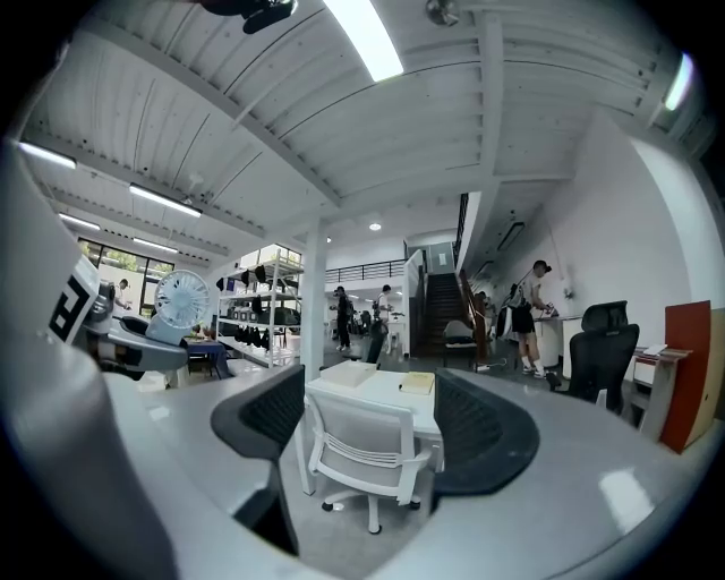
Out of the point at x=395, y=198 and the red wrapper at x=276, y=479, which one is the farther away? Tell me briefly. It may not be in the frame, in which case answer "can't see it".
can't see it

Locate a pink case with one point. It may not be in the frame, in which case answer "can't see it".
can't see it

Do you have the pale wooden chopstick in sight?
No.

I need to know if the white table at x=398, y=399 is closer than 2 m to the camera. It may not be in the frame, in which case answer "can't see it".
Yes.

